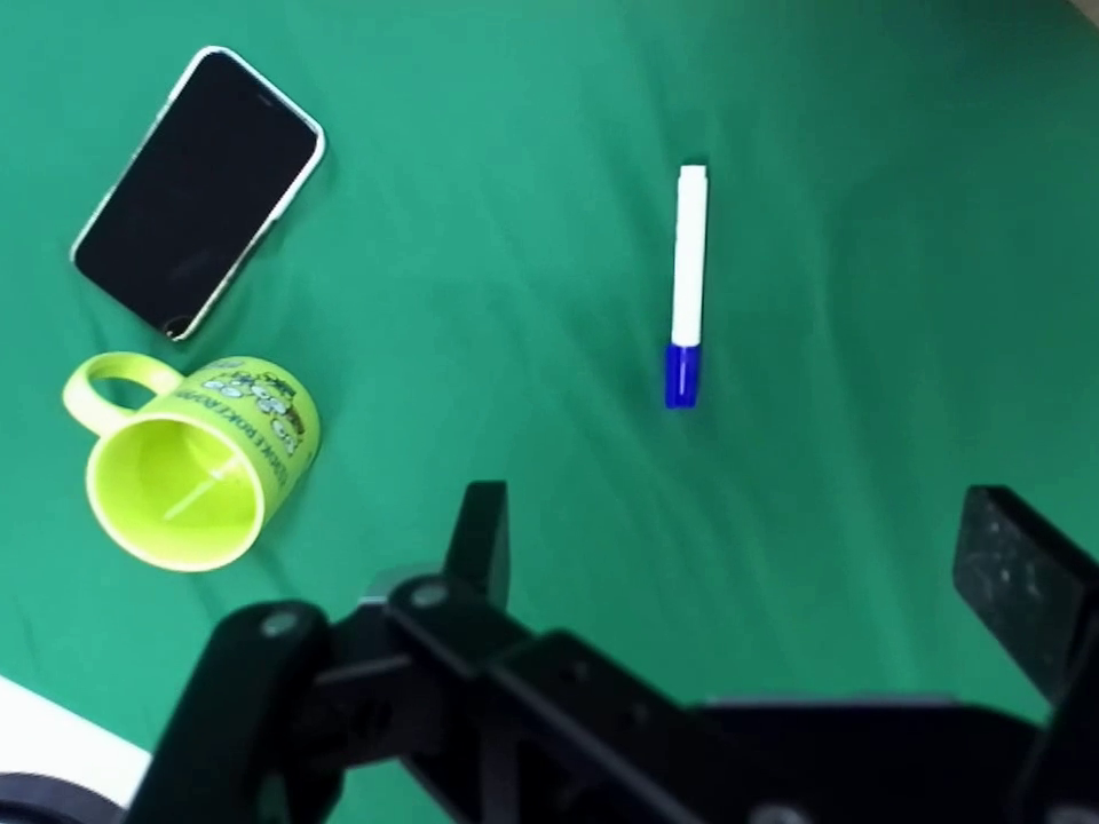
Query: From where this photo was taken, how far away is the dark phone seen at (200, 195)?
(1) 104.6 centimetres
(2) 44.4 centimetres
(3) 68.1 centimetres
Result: (2)
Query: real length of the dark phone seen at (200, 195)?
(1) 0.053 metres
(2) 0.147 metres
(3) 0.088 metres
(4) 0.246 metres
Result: (2)
